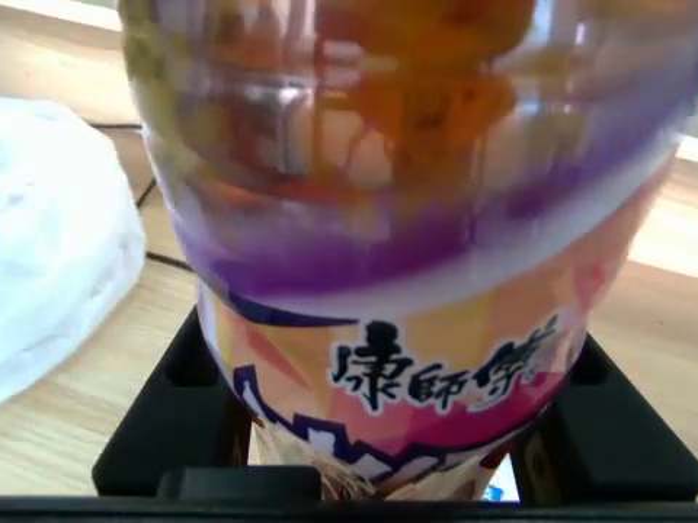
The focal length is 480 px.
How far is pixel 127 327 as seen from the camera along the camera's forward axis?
0.364 metres

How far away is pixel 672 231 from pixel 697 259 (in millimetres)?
44

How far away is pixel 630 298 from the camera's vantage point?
1.650 ft

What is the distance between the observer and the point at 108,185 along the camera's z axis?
0.387m

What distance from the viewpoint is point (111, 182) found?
1.281 feet

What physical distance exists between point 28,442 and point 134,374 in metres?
0.073

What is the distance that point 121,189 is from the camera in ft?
1.281

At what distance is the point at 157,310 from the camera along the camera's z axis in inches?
15.16

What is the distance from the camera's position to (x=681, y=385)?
412 mm

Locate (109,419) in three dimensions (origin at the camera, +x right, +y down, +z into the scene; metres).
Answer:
(-0.155, 0.102, 0.300)

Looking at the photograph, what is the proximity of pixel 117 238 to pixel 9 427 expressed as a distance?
14.7cm

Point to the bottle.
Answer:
(410, 217)

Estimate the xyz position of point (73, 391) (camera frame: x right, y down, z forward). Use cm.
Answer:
(-18.6, 8.8, 31.2)

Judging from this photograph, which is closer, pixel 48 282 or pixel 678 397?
pixel 48 282

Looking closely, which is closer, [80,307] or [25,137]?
[80,307]

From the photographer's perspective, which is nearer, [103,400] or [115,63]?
[103,400]

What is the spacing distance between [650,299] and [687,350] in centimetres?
7.0

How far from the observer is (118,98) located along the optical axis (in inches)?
23.25
